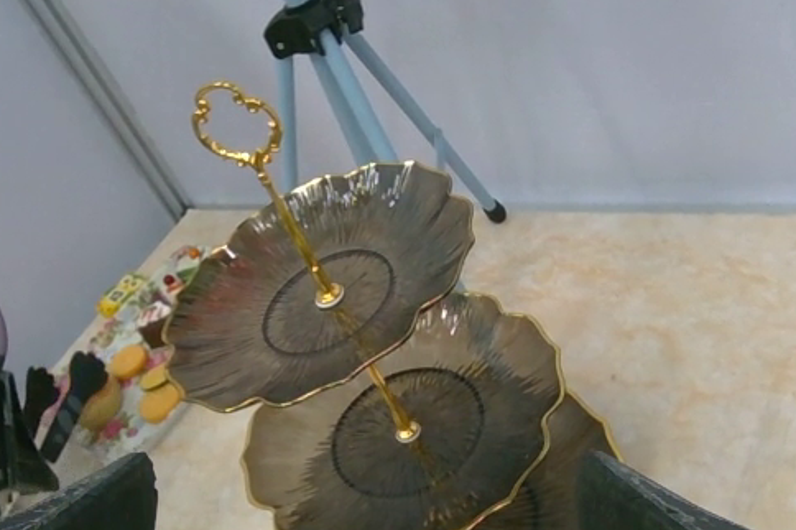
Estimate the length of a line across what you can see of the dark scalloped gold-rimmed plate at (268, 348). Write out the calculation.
True size ≈ 16.5 cm
Opposite edges: (179, 385), (450, 189)
Size in the image = √((450 − 179)² + (385 − 189)²) = 334 px
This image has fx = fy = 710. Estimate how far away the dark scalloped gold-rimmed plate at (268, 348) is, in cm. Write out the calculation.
Depth = focal length × true size / size in the image = 710 × 16.5 / 334 = 35.1 cm
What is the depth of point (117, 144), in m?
0.972
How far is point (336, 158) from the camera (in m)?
0.848
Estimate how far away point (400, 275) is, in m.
0.356
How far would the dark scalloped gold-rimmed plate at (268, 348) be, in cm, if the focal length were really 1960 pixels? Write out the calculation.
Depth = focal length × true size / size in the image = 1960 × 16.5 / 334 = 96.8 cm
